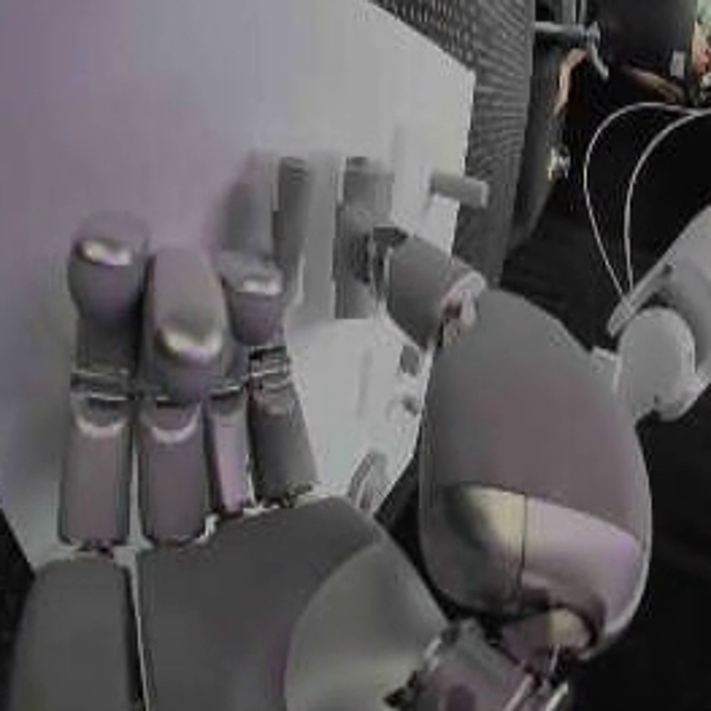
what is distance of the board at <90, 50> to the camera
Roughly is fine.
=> About 67 millimeters.
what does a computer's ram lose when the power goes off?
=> the data stored in it
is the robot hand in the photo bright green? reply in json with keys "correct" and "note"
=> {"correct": false, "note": "the robot hand is grey, not bright green"}
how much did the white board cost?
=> i can't tell the board's price from a photo.
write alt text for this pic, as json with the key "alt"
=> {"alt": "a grey robot hand reaching over a pale board with pegs sticking out of it"}
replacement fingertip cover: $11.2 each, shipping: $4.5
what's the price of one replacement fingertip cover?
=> $11.2
